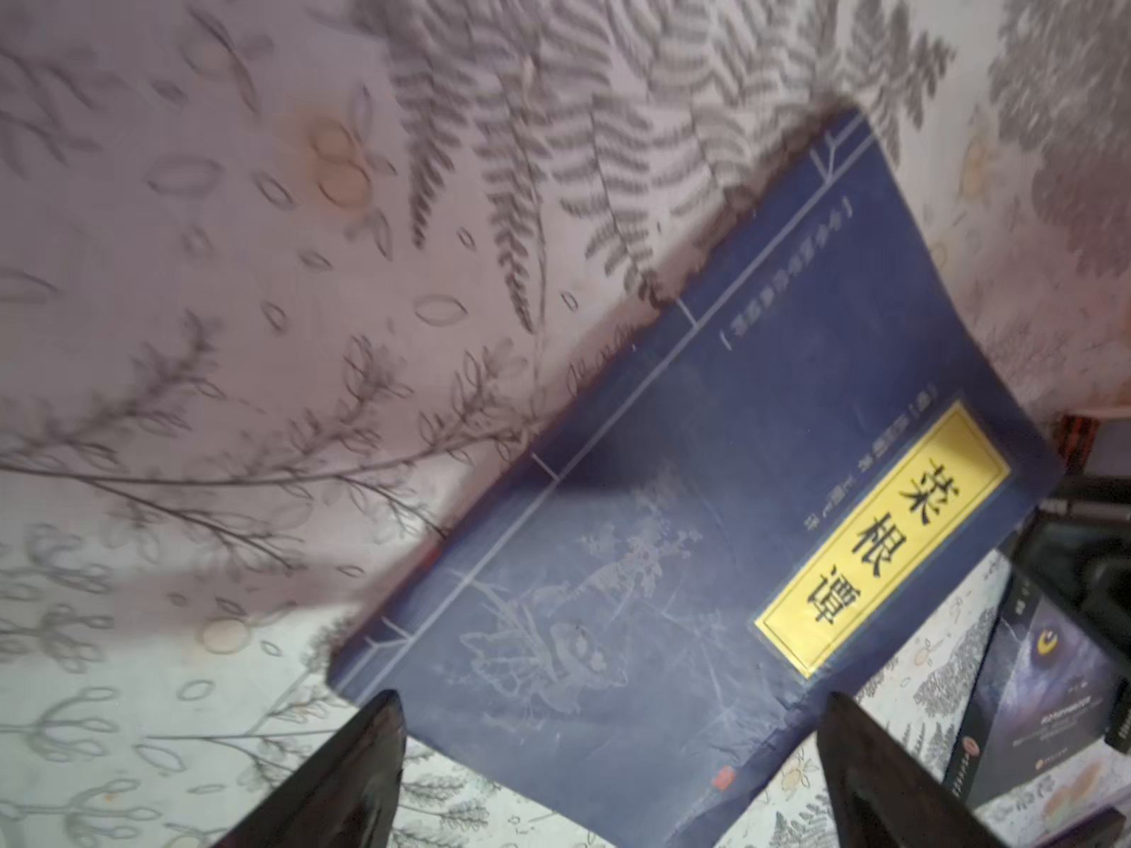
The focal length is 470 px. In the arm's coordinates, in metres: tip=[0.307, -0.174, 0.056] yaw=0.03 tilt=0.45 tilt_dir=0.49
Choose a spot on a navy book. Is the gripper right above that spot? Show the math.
Navy book: pixel (716, 545)
Where the gripper would land: (557, 595)
Offset right in the image ≈ 0.049 m
Offset up in the image ≈ 0.006 m
Image right, in the arm's axes = (cos(yaw), sin(yaw)) = (cos(0.03), sin(0.03)) = (1.000, 0.030)
Image up, in the arm's axes = (-sin(yaw), cos(yaw)) = (-0.030, 1.000)
Move = offset right · image right + offset up · image up = 0.049 · (1.000, 0.030) + 0.006 · (-0.030, 1.000) = (0.049, 0.007) m
New position = tip + move = (0.307, -0.174) + (0.049, 0.007) = (0.356, -0.167) m
Distance to move = √(0.049² + 0.007²) = 0.049 m
Lined up (within 0.02 m)? 0.049 ≥ 0.02, so no
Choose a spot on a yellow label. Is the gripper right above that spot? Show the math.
Yellow label: pixel (952, 469)
Where the gripper would land: (557, 595)
Offset right in the image ≈ 0.145 m
Offset up in the image ≈ 0.019 m
Image right, in the arm's axes = (cos(yaw), sin(yaw)) = (cos(0.03), sin(0.03)) = (1.000, 0.030)
Image up, in the arm's axes = (-sin(yaw), cos(yaw)) = (-0.030, 1.000)
Move = offset right · image right + offset up · image up = 0.145 · (1.000, 0.030) + 0.019 · (-0.030, 1.000) = (0.144, 0.023) m
New position = tip + move = (0.307, -0.174) + (0.144, 0.023) = (0.451, -0.151) m
Distance to move = √(0.144² + 0.023²) = 0.146 m
Lined up (within 0.02 m)? 0.146 ≥ 0.02, so no
